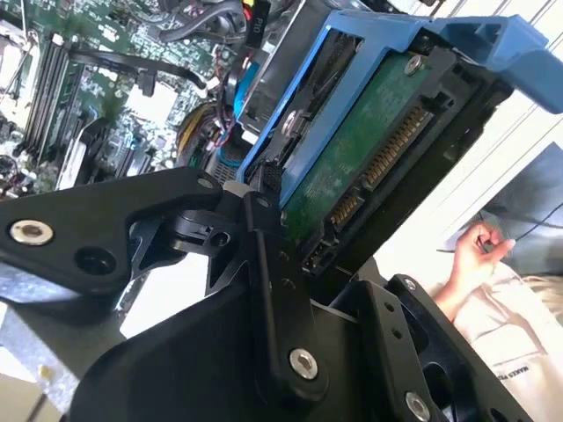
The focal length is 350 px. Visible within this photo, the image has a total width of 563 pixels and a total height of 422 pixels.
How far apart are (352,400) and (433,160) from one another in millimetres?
59

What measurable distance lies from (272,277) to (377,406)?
34 mm

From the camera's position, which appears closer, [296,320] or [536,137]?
[296,320]

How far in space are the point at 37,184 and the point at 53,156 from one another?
5.2 cm

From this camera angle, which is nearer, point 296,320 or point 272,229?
point 296,320

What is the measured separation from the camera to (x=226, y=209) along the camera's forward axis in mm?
110

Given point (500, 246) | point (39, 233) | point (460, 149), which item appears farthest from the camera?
point (500, 246)

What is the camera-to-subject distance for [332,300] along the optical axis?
11.3 centimetres

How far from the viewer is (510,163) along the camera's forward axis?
0.458m

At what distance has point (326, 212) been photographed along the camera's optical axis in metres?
0.105

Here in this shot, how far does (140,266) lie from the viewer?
0.303 feet

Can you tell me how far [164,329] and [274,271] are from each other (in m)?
0.028

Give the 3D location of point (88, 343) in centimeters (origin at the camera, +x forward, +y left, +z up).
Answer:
(6.1, 3.4, -2.4)

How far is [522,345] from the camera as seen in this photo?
0.616 meters

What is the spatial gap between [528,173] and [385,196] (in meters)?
0.797

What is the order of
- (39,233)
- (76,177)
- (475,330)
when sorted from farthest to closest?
(475,330)
(76,177)
(39,233)

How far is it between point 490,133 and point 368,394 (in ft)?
1.497

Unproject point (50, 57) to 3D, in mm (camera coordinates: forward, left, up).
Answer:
(356, 237, 158)

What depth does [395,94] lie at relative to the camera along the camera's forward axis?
97 mm

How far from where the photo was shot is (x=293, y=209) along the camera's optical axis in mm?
124

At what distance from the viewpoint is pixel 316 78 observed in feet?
0.521

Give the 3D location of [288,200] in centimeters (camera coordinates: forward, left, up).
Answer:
(13.0, -0.3, 0.3)

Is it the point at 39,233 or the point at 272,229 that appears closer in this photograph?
the point at 39,233
